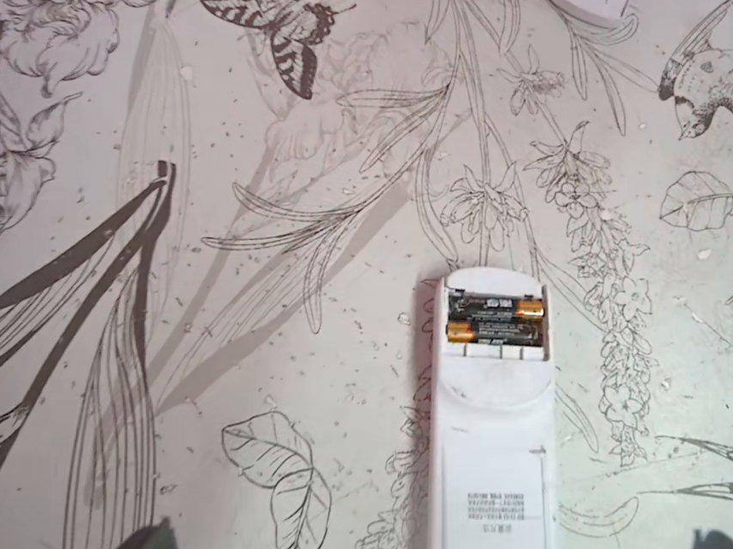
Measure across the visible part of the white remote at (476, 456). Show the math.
Physical size ≈ 5.4 cm
Endpoints: (430, 458), (553, 455)
Apparent size = sqrt((553 - 430)^2 + (458 - 455)^2) = 123 px
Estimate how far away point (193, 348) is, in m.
0.267
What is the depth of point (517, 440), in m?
0.252
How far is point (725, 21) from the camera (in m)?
0.362
